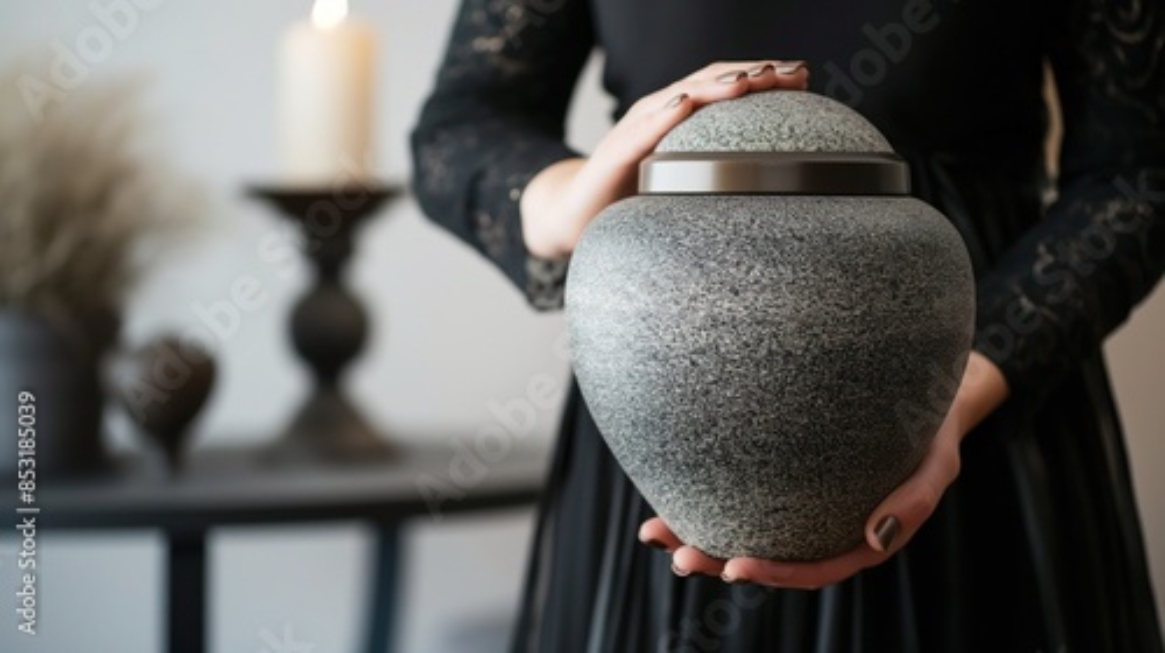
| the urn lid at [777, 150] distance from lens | 1.34 m |
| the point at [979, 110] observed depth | 1.71 m |
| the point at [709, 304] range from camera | 1.31 m |
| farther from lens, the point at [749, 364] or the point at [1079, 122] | the point at [1079, 122] |
